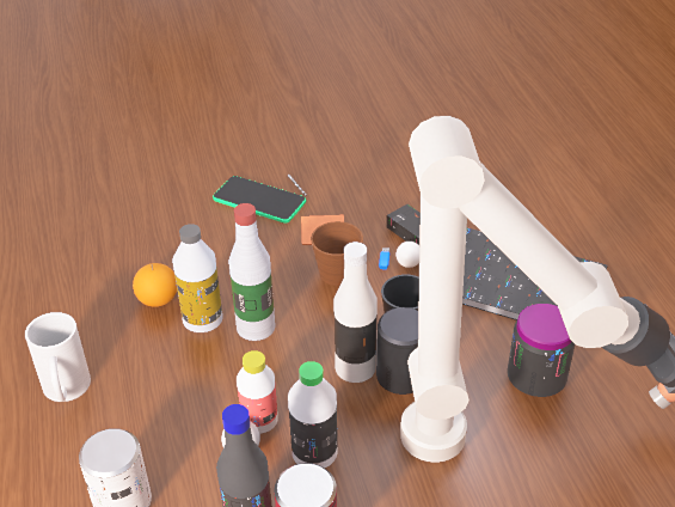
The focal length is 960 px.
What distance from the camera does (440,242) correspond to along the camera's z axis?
1.05 meters

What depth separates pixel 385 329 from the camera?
4.341 ft

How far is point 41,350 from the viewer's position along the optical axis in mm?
1307

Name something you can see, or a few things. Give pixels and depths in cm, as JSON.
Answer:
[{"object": "cup", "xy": [335, 244], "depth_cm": 157.3}, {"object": "bottle", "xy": [355, 318], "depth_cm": 130.9}, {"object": "mug", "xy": [59, 360], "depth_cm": 132.2}]

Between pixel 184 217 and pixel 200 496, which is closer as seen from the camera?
pixel 200 496

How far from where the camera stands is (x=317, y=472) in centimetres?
114.5

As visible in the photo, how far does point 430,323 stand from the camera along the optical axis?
1140 millimetres

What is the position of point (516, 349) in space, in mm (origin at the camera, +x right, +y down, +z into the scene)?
(251, 135, 1338)

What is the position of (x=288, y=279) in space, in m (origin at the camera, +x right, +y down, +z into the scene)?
(-0.080, 0.042, 1.565)

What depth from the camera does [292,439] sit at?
1267 millimetres

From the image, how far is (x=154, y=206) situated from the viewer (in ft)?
5.62

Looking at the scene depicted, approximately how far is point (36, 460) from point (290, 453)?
1.132ft

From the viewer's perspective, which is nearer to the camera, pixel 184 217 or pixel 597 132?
pixel 184 217

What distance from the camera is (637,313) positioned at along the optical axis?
1133 mm

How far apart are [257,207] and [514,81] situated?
66.9cm

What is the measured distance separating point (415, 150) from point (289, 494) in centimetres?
43.1

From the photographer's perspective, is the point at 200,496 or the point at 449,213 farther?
the point at 200,496

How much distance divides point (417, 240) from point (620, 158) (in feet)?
1.56
